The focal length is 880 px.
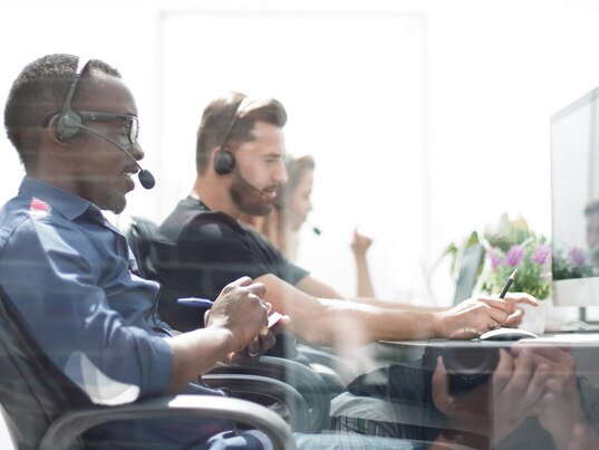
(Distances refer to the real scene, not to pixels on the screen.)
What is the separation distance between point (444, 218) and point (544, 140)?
0.97 ft

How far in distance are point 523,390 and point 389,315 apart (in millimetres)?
318

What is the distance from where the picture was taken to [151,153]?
5.23 feet

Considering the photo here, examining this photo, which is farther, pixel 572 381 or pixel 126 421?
pixel 572 381

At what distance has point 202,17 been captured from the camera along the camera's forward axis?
167cm

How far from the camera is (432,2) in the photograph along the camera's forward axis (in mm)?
1691

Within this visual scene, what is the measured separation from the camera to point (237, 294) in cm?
152

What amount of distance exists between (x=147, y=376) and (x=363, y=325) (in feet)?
2.20

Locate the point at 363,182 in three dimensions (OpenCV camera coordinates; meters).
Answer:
(0.13, -0.08, 1.75)

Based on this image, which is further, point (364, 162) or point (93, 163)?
point (364, 162)

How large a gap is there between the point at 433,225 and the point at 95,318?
29.8 inches

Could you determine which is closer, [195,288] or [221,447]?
[221,447]

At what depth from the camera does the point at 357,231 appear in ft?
5.71

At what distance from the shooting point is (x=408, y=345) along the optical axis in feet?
5.92

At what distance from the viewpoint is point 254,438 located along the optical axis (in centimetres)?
138

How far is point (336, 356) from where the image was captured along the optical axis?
1.83 metres

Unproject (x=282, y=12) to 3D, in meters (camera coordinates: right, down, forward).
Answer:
(-0.03, -0.40, 1.66)

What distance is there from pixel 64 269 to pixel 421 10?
0.85m

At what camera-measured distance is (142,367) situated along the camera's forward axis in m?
1.26

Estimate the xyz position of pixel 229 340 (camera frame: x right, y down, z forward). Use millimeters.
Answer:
(-112, 184, 1416)

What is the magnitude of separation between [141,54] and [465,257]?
2.52ft
